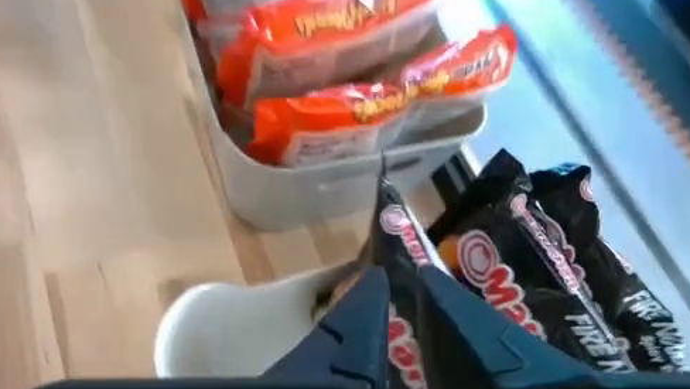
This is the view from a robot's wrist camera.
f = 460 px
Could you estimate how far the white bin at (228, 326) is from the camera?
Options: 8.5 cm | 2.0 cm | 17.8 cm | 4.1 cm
17.8 cm
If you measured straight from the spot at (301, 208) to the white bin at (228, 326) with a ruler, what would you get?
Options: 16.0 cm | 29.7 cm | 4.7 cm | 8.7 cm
8.7 cm
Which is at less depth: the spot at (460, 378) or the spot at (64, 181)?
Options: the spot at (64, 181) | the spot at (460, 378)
the spot at (460, 378)
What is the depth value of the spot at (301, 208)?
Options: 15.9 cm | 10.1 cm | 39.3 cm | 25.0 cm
25.0 cm
